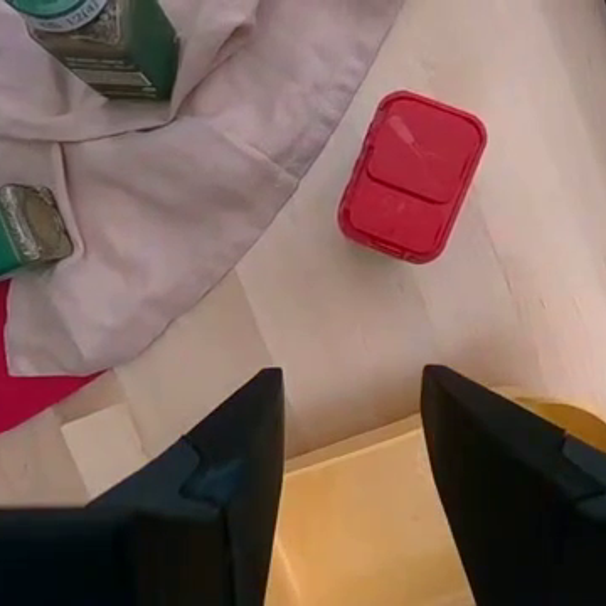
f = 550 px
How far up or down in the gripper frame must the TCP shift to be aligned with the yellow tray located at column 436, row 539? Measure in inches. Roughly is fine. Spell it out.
Down eight inches.
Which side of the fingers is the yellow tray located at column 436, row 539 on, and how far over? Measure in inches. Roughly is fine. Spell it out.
Right three inches.
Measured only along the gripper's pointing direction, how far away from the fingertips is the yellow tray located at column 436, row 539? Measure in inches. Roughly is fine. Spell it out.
Seven inches.
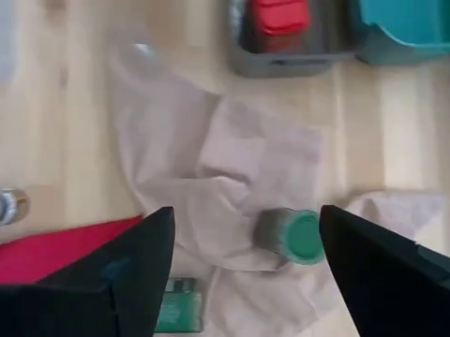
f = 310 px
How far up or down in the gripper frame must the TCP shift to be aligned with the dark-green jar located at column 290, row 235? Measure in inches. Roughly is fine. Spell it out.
Down three inches.
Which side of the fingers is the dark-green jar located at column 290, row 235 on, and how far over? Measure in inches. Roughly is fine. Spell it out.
Right two inches.
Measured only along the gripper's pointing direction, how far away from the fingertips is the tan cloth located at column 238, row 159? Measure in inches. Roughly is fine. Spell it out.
Nine inches.
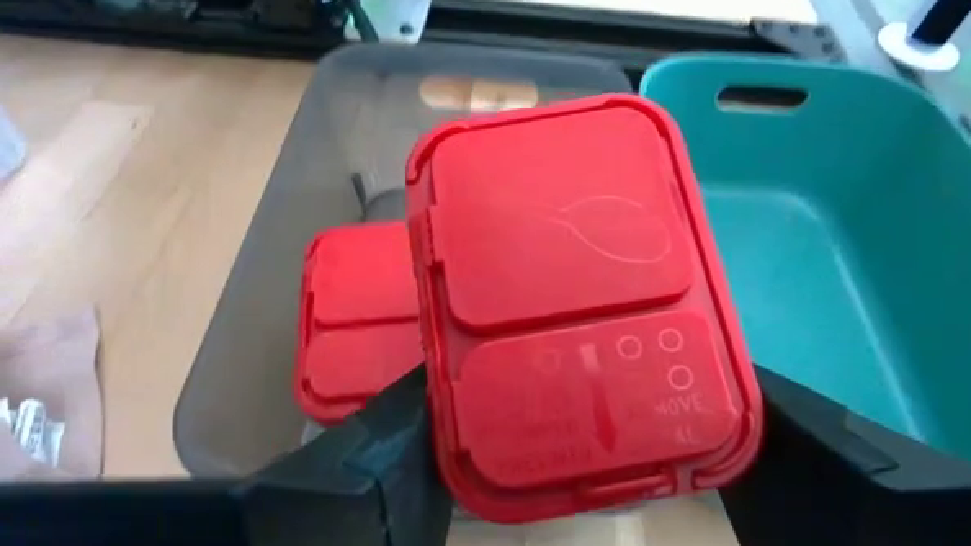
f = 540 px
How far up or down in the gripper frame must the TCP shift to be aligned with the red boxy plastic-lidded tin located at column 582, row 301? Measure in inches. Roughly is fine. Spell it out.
Up one inch.
